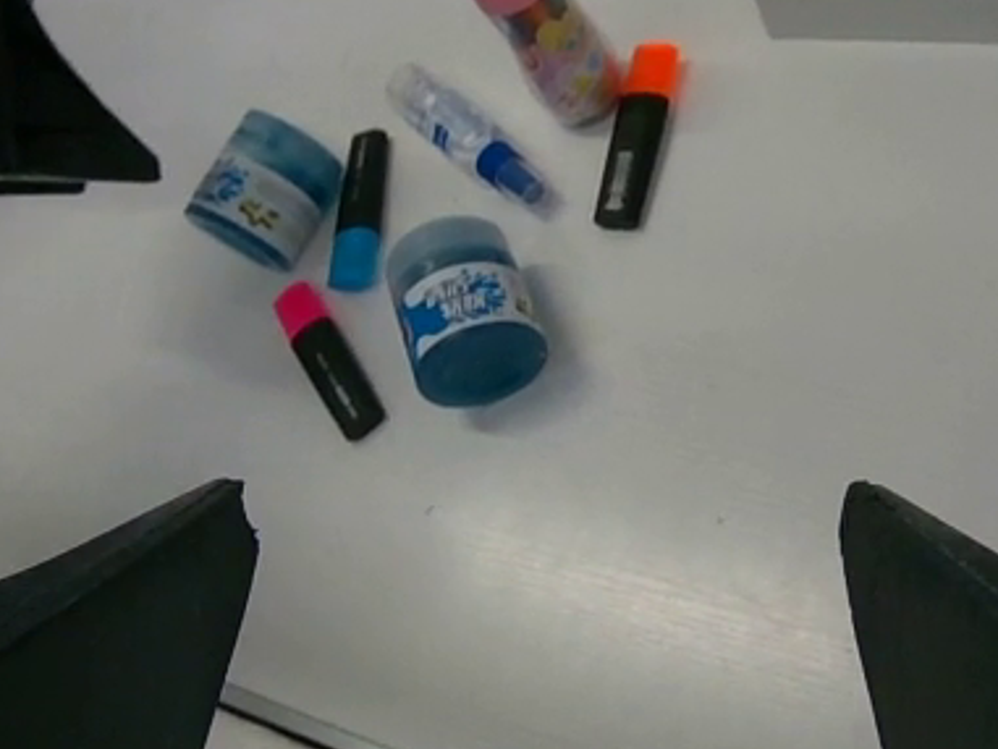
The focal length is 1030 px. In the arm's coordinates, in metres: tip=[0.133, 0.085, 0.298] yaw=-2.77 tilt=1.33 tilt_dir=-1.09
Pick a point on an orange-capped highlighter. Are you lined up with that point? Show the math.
Orange-capped highlighter: pixel (656, 64)
Where the gripper would land if lowered straight down: (877, 719)
Offset right in the picture: about -0.074 m
Offset up in the picture: about 0.326 m
Picture right, in the arm's axes = (cos(yaw), sin(yaw)) = (cos(-2.77), sin(-2.77)) = (-0.932, -0.363)
Picture up, in the arm's axes = (-sin(yaw), cos(yaw)) = (0.363, -0.932)
Move = offset right * picture right + offset up * picture up = -0.074 * (-0.932, -0.363) + 0.326 * (0.363, -0.932) = (0.187, -0.277) m
Target = tip + move = (0.133, 0.085) + (0.187, -0.277) = (0.320, -0.192) m
Distance to move = sqrt(0.187^2 + (-0.277)^2) = 0.334 m
Lined up (within 0.02 m)? 0.334 >= 0.02, so no
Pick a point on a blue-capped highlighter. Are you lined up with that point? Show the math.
Blue-capped highlighter: pixel (354, 268)
Where the gripper would land if lowered straight down: (877, 719)
Offset right in the picture: about -0.253 m
Offset up in the picture: about 0.244 m
Picture right, in the arm's axes = (cos(yaw), sin(yaw)) = (cos(-2.77), sin(-2.77)) = (-0.932, -0.363)
Picture up, in the arm's axes = (-sin(yaw), cos(yaw)) = (0.363, -0.932)
Move = offset right * picture right + offset up * picture up = -0.253 * (-0.932, -0.363) + 0.244 * (0.363, -0.932) = (0.324, -0.136) m
Target = tip + move = (0.133, 0.085) + (0.324, -0.136) = (0.457, -0.051) m
Distance to move = sqrt(0.324^2 + (-0.136)^2) = 0.351 m
Lined up (within 0.02 m)? 0.351 >= 0.02, so no
